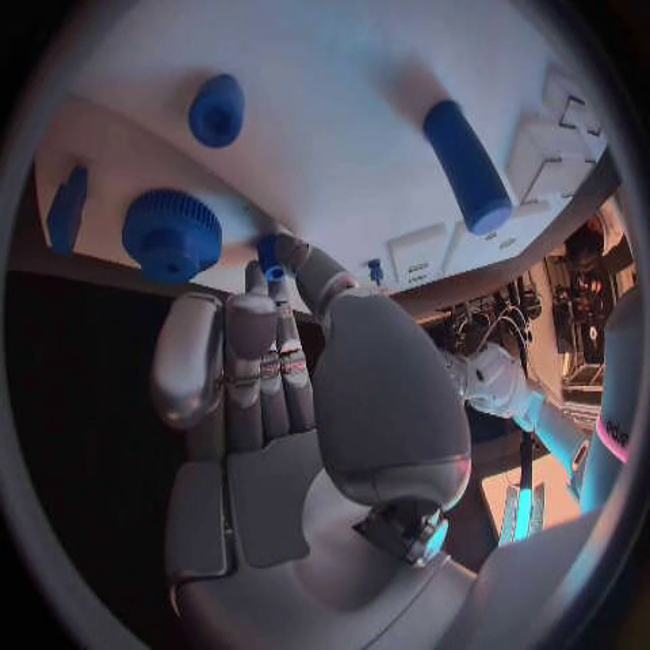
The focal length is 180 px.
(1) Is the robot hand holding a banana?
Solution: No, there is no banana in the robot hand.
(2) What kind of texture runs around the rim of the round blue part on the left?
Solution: Ridged teeth
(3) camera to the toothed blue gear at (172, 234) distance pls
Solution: 7.3 cm
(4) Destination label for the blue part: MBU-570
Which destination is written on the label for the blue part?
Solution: The label gives the destination as MBU-570.
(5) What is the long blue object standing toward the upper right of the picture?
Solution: A blue cylinder
